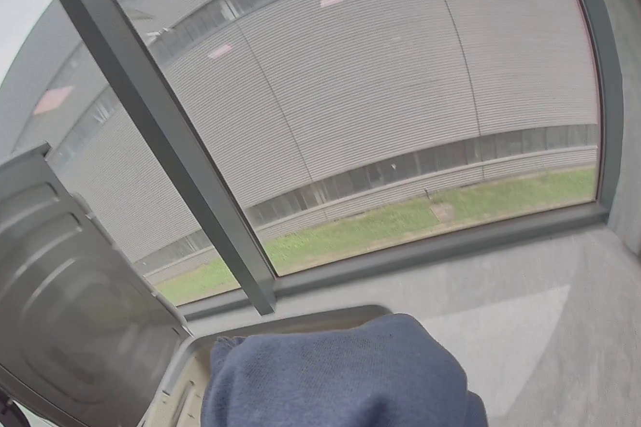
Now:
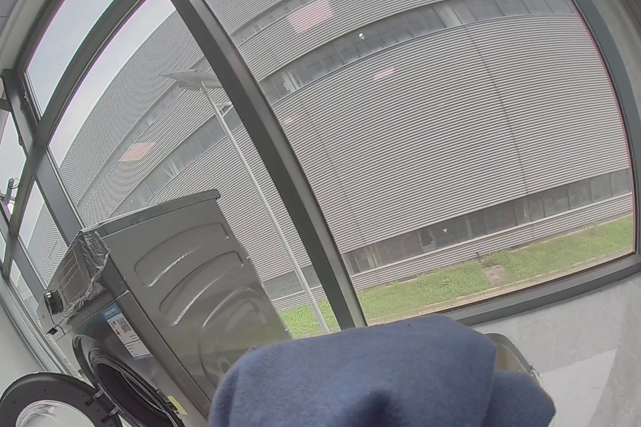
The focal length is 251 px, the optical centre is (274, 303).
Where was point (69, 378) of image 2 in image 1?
out of view
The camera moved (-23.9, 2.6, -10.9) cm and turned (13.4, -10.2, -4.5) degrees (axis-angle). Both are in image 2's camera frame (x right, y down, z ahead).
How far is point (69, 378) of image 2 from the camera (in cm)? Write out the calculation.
Same point in image 1: out of view, so can't triangulate
Depth by eye ≈ 62.3 cm
